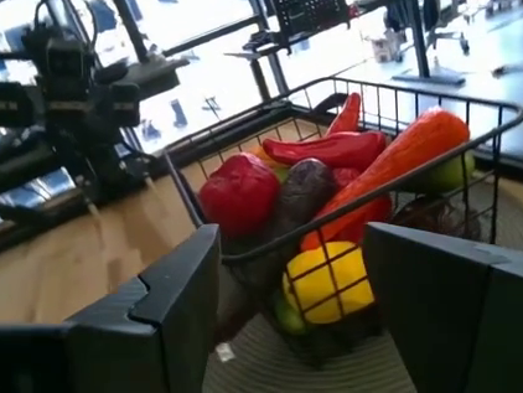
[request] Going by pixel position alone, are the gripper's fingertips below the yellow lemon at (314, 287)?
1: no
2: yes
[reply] 1
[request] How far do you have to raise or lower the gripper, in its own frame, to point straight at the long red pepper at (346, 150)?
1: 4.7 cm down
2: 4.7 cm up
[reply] 1
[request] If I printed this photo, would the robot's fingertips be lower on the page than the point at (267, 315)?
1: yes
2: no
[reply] 2
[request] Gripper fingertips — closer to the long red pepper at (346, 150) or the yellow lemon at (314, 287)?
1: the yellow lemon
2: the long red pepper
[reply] 1
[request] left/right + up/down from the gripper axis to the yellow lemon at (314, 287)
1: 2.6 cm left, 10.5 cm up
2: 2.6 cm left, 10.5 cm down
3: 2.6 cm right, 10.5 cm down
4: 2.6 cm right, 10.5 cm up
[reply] 3
